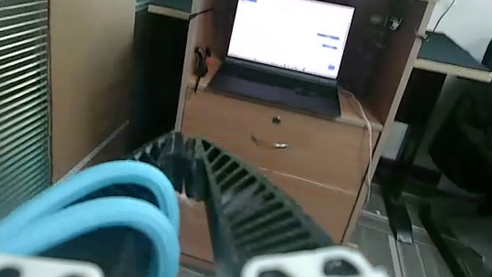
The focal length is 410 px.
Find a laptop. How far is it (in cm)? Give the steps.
Pixel: (287, 38)
Edges: (230, 40), (341, 62)
Apparent span = sqrt((341 - 230)^2 + (62 - 40)^2) = 113 px
True span ≈ 41.6 cm
Depth = focal length * true span / apparent span = 410 * 41.6 / 113 = 150.9 cm
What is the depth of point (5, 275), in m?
0.074
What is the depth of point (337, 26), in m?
1.474
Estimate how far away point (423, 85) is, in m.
1.795
